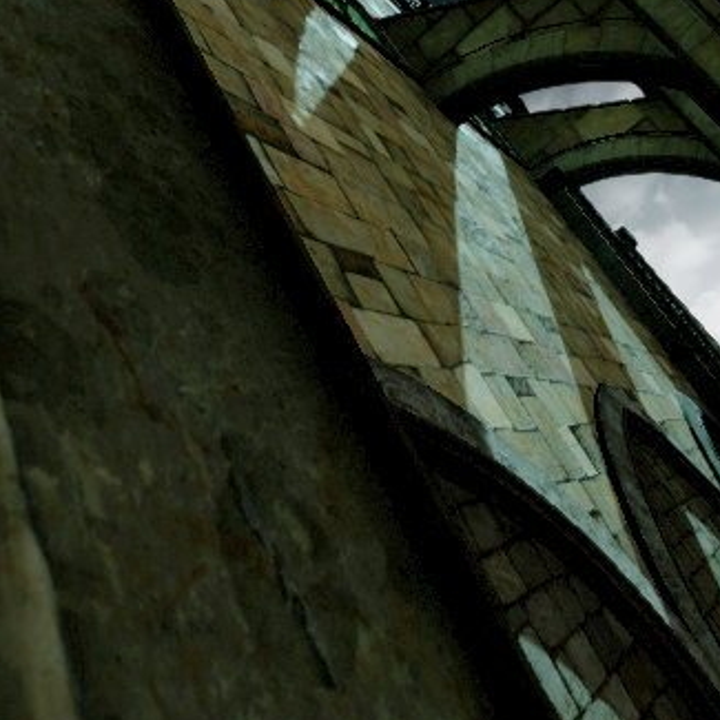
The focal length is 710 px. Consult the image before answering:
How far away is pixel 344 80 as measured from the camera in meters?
6.62

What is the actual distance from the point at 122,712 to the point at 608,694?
3.29 meters

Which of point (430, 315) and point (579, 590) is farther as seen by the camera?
point (430, 315)

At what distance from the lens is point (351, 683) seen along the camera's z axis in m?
0.68

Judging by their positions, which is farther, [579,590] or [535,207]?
[535,207]

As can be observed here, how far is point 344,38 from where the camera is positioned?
7940mm

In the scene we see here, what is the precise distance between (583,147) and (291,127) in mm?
10051

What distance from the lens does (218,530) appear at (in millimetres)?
676

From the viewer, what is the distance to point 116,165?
2.97 ft

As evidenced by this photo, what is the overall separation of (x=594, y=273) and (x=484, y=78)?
3.88 meters

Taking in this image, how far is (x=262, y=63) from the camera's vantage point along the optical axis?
5.05 meters

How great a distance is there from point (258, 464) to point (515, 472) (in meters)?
3.10

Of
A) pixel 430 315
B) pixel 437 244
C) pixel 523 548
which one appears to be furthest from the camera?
pixel 437 244

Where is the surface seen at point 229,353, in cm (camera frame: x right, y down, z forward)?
(-14, -1, 84)

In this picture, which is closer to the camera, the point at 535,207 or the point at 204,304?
the point at 204,304

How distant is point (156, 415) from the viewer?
703mm

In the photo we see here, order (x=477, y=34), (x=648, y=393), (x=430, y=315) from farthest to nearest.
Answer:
(x=477, y=34), (x=648, y=393), (x=430, y=315)

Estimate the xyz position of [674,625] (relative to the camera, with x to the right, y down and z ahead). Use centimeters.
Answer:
(179, 147, 403)

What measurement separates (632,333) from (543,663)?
26.9 ft

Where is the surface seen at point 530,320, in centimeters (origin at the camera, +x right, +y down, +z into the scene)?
(154, -37, 621)

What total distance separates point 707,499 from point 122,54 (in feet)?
24.6

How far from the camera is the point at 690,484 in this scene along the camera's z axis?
7.09 metres

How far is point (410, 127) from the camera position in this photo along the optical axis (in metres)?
7.60
